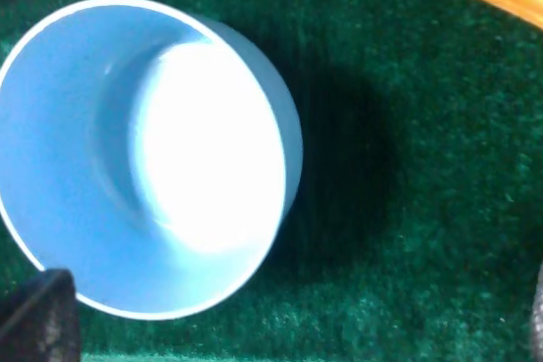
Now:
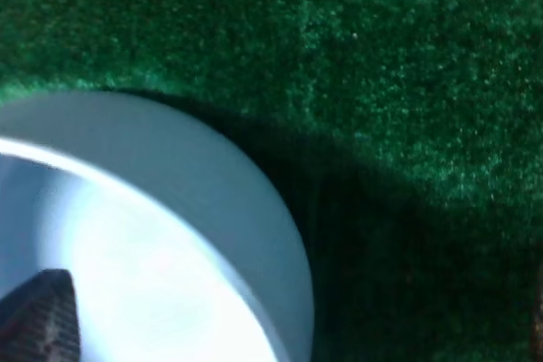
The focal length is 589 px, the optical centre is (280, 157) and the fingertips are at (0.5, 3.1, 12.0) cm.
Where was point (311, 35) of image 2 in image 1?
out of view
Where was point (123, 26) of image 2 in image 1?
out of view
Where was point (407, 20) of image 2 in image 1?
out of view
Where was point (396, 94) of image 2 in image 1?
[353, 15]
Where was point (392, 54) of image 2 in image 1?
out of view
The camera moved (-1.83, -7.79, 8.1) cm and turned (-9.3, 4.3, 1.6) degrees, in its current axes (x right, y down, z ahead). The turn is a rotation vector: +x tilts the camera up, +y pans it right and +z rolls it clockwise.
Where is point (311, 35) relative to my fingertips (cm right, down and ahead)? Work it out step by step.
Same point in image 1: out of view, so can't triangulate
Depth by eye ≈ 14.0 cm
Right of the camera = (x − centre x) × depth / focal length = (311 − 280) × 14.0 / 589 = 0.7 cm
Down from the camera = (y − centre y) × depth / focal length = (35 − 157) × 14.0 / 589 = -2.9 cm
Offset = (right, down, depth) − fingertips = (0.7, -2.9, 14.0) − (0.5, 3.1, 12.0) = (0.2, -6.0, 2.0) cm
Is that point where the fingertips would close? no
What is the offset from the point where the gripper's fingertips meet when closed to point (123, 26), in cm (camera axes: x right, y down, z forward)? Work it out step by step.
Same point in image 1: out of view, so can't triangulate
Depth by eye ≈ 14.7 cm
Right of the camera = (x − centre x) × depth / focal length = (123 − 280) × 14.7 / 589 = -3.9 cm
Down from the camera = (y − centre y) × depth / focal length = (26 − 157) × 14.7 / 589 = -3.3 cm
Offset = (right, down, depth) − fingertips = (-3.9, -3.3, 14.7) − (0.5, 3.1, 12.0) = (-4.4, -6.4, 2.7) cm
Is that point where the fingertips would close? no
